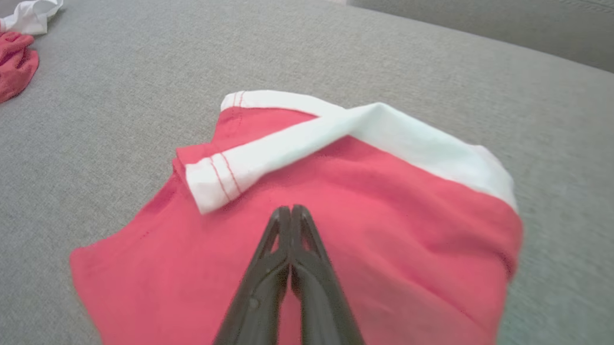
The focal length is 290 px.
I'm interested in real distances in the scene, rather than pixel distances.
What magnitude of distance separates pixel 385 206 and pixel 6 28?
16.60 inches

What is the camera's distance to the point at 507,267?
116mm

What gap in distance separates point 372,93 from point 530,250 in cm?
13.1

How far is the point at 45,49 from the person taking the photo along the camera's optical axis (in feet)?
0.941

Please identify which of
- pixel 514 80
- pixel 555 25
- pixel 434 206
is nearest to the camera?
pixel 434 206

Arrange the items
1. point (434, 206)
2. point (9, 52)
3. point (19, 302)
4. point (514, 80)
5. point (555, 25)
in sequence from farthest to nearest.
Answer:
1. point (555, 25)
2. point (9, 52)
3. point (514, 80)
4. point (19, 302)
5. point (434, 206)

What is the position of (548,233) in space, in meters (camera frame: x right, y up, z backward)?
(0.122, -0.031, -0.149)

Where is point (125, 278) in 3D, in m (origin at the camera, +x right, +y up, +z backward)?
(-0.077, -0.045, -0.115)

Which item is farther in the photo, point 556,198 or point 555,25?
point 555,25

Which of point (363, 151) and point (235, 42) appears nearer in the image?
point (363, 151)

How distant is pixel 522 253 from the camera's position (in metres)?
0.144

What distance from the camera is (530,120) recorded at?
0.631 feet

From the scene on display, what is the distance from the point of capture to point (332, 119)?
0.447 ft

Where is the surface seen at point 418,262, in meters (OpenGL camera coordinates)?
(0.041, -0.034, -0.108)

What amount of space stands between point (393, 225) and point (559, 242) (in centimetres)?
9.8

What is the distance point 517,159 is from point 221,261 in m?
0.173

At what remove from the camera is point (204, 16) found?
29.2cm

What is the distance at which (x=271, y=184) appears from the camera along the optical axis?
12.8 centimetres

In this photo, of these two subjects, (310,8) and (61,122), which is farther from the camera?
(310,8)

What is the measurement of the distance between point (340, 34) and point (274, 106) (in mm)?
131

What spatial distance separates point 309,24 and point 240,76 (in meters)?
0.091

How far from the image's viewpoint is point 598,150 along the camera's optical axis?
178 millimetres

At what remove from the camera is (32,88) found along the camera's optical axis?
25.1 cm
